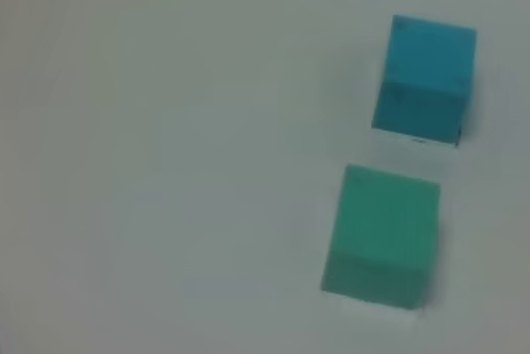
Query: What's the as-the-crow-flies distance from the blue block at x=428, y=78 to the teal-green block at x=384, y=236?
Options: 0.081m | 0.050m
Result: 0.081m
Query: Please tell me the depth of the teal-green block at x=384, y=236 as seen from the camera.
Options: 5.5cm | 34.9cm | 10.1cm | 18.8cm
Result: 34.9cm
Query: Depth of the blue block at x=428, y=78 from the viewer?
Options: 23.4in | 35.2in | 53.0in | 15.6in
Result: 15.6in
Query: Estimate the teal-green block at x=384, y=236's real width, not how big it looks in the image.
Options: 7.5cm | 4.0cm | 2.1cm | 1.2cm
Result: 4.0cm
